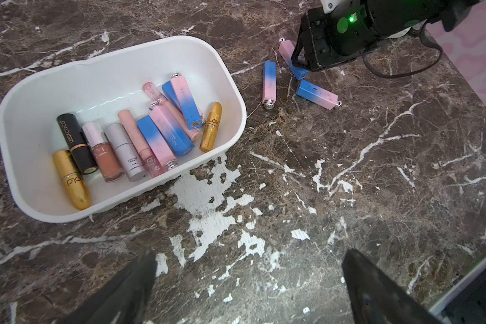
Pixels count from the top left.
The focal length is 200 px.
Question: How far forward must the end effector still travel before its fingertips come level with the white plastic rectangular storage box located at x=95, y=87? Report lengths in centimetres. Digits only.
Answer: 20.6

Question: Advance the TCP 8.6 cm along its approach direction: would it remain short of the lipstick located at x=67, y=121?
Answer: Yes.

Question: What lateral and vertical jog brings the TCP onto the line toward the lipstick located at x=67, y=121? Report lengths in centimetres.
Answer: 23.4 left, 0.1 up

Question: The white plastic rectangular storage box right of the gripper?
Answer: No.

